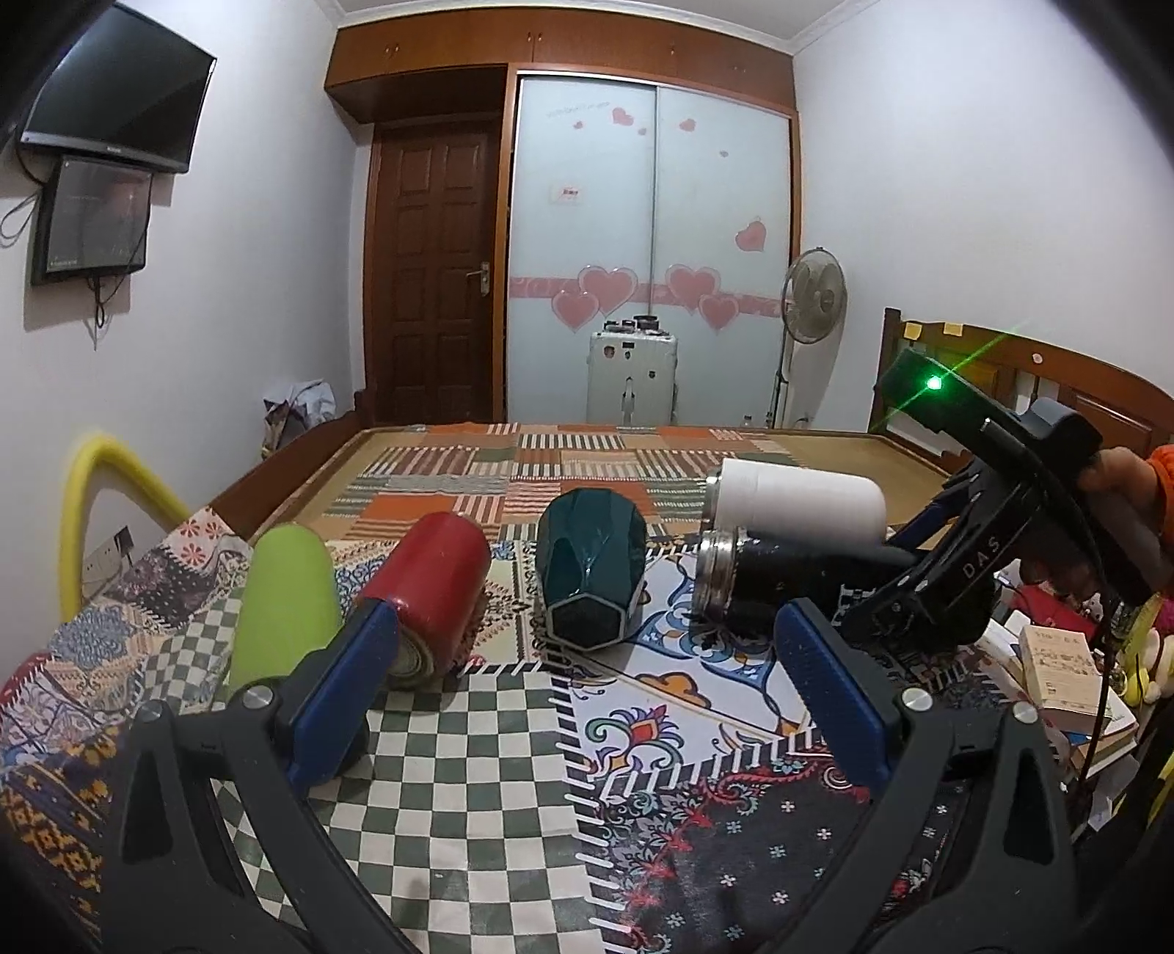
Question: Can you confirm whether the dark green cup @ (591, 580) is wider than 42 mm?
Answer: Yes.

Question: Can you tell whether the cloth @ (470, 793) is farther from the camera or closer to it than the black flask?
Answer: Closer.

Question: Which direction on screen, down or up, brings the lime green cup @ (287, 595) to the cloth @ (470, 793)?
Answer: Down.

